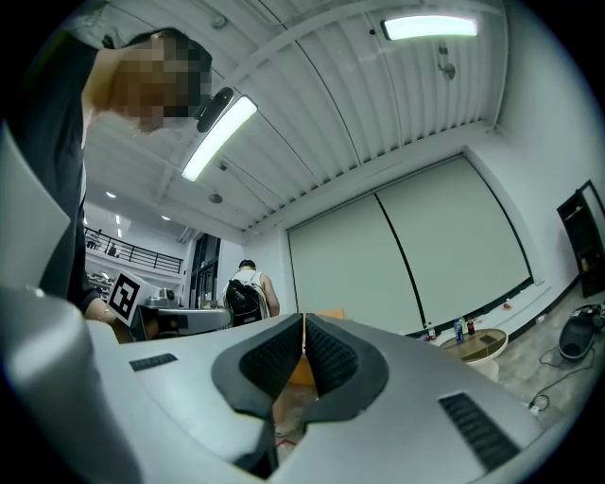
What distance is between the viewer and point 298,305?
2217mm

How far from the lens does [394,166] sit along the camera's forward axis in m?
1.77

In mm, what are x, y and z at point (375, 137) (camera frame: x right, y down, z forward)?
(1016, -1509, 1610)

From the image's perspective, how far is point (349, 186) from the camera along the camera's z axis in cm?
210.5

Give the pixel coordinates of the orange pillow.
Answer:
(301,371)

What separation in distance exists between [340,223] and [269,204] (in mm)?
1361

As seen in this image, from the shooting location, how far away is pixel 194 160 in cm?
119.7

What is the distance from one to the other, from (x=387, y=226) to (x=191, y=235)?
7.69 meters

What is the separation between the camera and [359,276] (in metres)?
1.85

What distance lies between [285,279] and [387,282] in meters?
1.54

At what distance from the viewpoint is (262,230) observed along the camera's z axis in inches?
115.68

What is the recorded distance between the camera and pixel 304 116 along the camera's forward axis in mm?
1336

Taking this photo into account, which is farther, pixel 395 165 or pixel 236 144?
pixel 395 165

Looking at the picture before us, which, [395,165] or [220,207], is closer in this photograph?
[395,165]

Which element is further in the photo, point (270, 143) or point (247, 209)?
point (247, 209)

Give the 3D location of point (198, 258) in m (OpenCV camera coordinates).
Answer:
(-4.859, 0.665, 5.643)

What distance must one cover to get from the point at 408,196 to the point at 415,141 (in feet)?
3.12

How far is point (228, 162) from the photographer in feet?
5.49
